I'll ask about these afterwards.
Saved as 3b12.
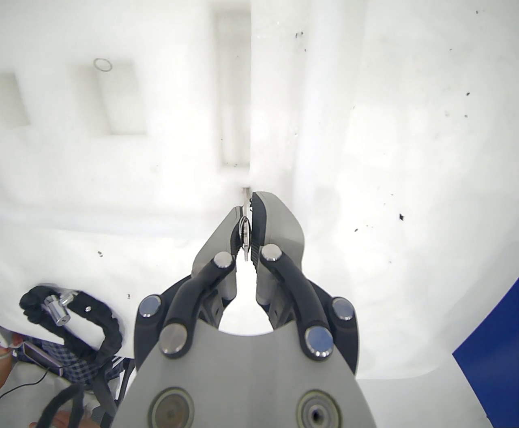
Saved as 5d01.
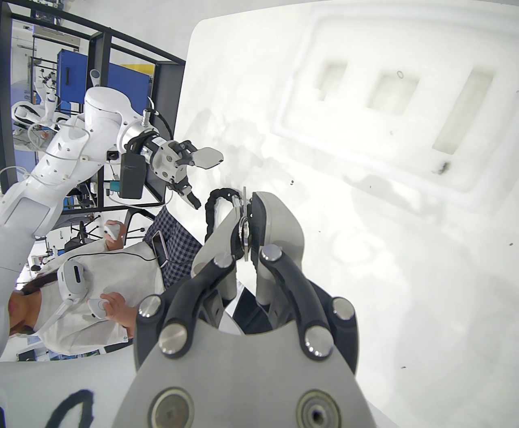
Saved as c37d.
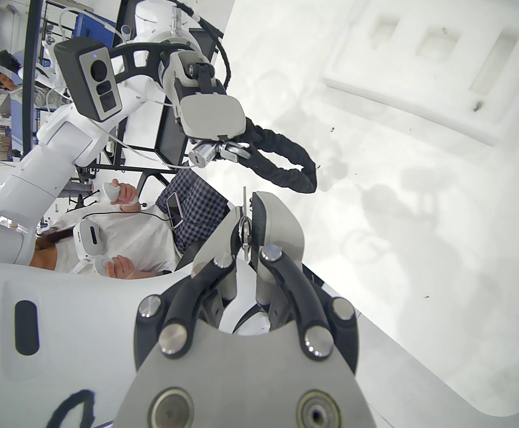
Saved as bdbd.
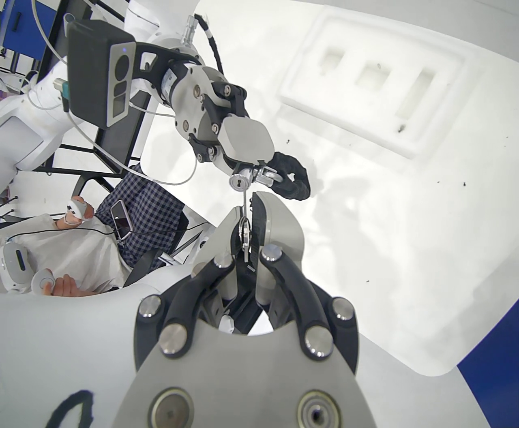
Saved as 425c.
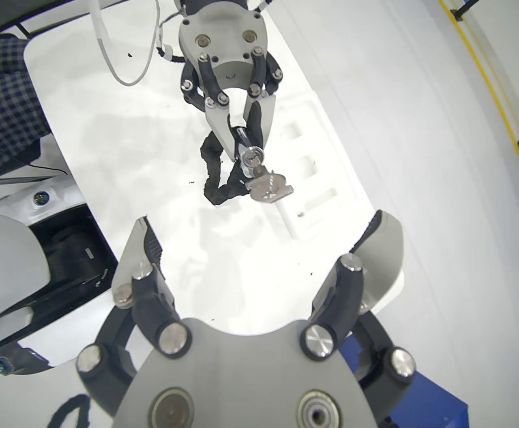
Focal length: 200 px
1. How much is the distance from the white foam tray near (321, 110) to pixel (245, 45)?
roughly 0.374m
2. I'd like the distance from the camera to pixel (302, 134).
roughly 0.464m
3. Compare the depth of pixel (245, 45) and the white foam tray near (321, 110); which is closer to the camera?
pixel (245, 45)
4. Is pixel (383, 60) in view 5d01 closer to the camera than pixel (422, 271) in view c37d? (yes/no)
yes
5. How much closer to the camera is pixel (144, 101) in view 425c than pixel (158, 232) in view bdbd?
0.320m
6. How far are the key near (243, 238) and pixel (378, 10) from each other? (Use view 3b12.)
roughly 0.173m
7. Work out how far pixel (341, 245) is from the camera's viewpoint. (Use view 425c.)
roughly 0.500m
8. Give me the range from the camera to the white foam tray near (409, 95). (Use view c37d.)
roughly 0.292m
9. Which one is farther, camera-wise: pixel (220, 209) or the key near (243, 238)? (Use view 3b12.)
pixel (220, 209)
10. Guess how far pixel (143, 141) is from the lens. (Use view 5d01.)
roughly 0.339m
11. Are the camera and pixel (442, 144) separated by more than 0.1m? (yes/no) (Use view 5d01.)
yes
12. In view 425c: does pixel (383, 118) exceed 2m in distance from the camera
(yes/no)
no
